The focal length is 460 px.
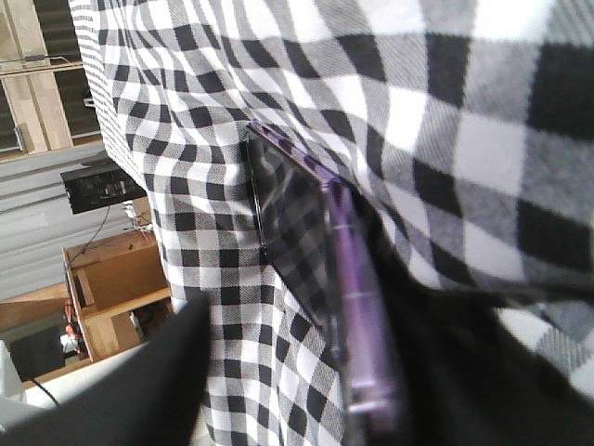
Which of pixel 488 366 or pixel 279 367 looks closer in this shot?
pixel 488 366

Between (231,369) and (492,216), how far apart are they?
191mm

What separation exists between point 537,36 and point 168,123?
0.733 feet

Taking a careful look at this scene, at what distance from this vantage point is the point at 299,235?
18.3 cm

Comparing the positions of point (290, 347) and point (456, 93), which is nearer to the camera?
point (456, 93)

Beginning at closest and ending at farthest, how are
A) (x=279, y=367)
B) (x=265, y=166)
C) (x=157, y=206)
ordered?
(x=265, y=166)
(x=279, y=367)
(x=157, y=206)

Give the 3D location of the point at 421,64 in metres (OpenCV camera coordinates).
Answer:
(0.020, -0.024, 0.076)

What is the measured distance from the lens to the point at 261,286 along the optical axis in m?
0.248

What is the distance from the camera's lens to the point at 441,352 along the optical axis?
8.7cm

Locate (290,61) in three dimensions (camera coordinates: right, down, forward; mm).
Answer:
(-3, -37, 113)

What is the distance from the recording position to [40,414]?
0.068 metres

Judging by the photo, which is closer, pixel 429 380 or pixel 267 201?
pixel 429 380

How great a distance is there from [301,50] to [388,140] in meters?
0.031

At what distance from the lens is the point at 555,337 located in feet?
0.272

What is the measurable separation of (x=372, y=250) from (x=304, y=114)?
0.139 ft

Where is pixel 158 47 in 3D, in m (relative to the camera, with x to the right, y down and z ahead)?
(-0.066, -0.074, 0.208)

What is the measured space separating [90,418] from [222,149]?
169 mm

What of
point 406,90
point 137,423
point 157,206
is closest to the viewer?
point 137,423

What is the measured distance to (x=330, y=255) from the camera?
0.381 feet

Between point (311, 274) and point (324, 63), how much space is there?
0.096m

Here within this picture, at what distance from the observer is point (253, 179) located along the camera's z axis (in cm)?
22.3

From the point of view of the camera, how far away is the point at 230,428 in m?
0.241

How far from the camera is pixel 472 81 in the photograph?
0.064 m
